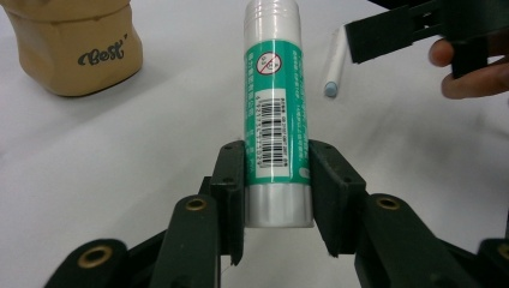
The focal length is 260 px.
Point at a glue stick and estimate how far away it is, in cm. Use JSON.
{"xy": [277, 189], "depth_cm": 7.4}
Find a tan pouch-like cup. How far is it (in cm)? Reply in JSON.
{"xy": [79, 51], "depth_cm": 17.4}
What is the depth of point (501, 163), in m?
0.23
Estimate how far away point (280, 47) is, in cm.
8.7
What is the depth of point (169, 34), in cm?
27.6
